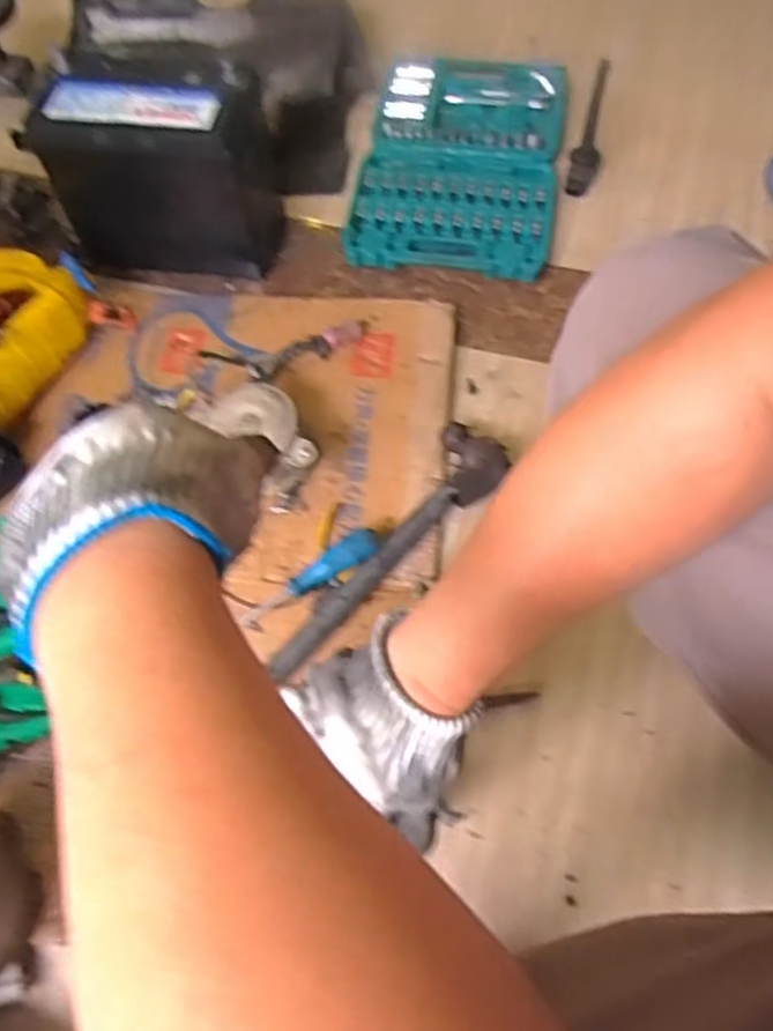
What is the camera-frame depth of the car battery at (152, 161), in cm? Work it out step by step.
Edges: (17, 143), (271, 143)
Actual size across the view: about 29.6 cm
Apparent size = 271 - 17 = 254 px
Focal length: about 810 px
Depth = focal length * actual size / apparent size = 810 * 29.6 / 254 = 94.4 cm
